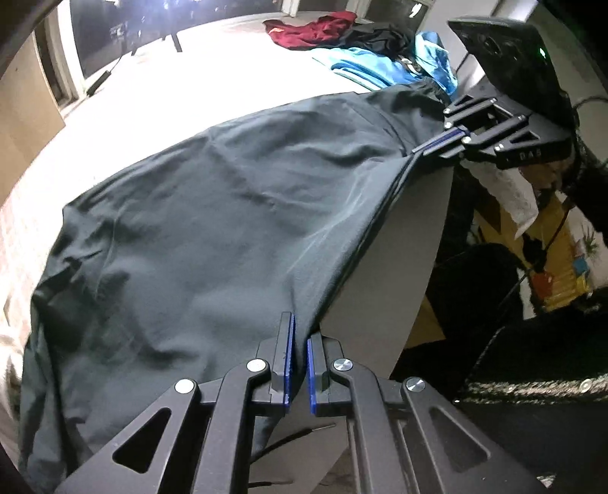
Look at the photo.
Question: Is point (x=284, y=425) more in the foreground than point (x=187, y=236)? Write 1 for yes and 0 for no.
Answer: 1

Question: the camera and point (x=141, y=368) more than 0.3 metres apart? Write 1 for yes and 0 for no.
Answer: 0

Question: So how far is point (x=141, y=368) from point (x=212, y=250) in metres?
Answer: 0.119 metres

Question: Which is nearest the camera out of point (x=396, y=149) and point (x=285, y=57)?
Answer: point (x=396, y=149)

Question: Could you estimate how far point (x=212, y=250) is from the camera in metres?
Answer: 0.191 metres

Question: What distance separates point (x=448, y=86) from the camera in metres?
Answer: 0.458 metres

